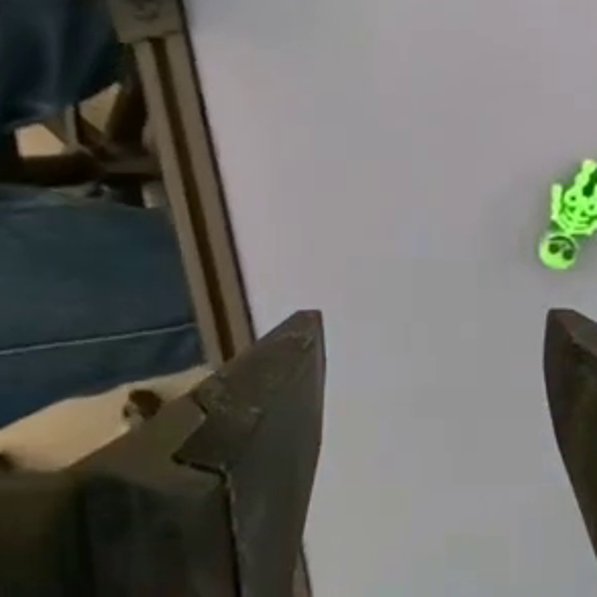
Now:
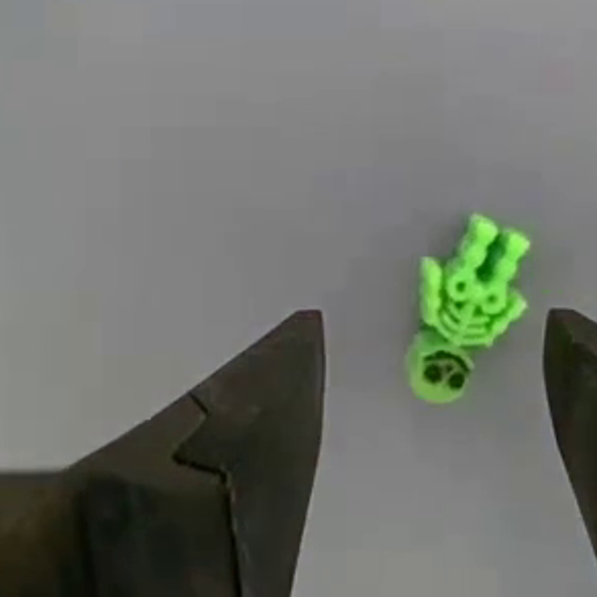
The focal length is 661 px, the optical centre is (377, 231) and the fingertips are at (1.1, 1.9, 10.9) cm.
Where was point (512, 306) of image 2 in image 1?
out of view
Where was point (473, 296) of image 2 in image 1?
[580, 204]
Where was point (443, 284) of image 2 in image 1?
[562, 196]
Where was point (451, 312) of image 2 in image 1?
[566, 213]
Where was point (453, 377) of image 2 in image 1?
[566, 252]
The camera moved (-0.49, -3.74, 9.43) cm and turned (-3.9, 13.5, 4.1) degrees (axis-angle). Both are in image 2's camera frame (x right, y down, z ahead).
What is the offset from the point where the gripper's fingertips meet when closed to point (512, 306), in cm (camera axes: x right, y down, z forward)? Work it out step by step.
In image 1: out of view, so can't triangulate
Depth by eye ~ 11.9 cm
Right of the camera = (x - centre x) * depth / focal length = (512 - 377) * 11.9 / 661 = 2.4 cm
Down from the camera = (y - centre y) * depth / focal length = (306 - 231) * 11.9 / 661 = 1.4 cm
From the fingertips = (right, down, depth) - fingertips = (2.4, 1.4, 11.9) - (1.1, 1.9, 10.9) = (1.3, -0.5, 1.0) cm
Between the fingers? maybe
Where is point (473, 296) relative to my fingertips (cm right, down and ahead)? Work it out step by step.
In image 1: (580, 204)
Lens distortion: small
Without the rotation = (580, 204) rotated by (3.9, -13.5, -4.1) degrees = (415, 152)
Parallax in y = 152 - 296 = -144 px
Pixels from centre = 152 - 231 = -79 px
Depth = (focal length * move down - pixels from centre * move ahead) / parallax = (661 * (-3.74) - (-79) * 9.43) / (-144) = (-2472.14 - (-744.97)) / (-144) = -1727.17 / (-144) = 12.0 cm
Right of the camera = (x - centre x) * depth / focal length = (473 - 377) * 12.0 / 661 = 1.7 cm
Down from the camera = (y - centre y) * depth / focal length = (296 - 231) * 12.0 / 661 = 1.2 cm
From the fingertips = (right, down, depth) - fingertips = (1.7, 1.2, 12.0) - (1.1, 1.9, 10.9) = (0.6, -0.7, 1.1) cm
Between the fingers? maybe
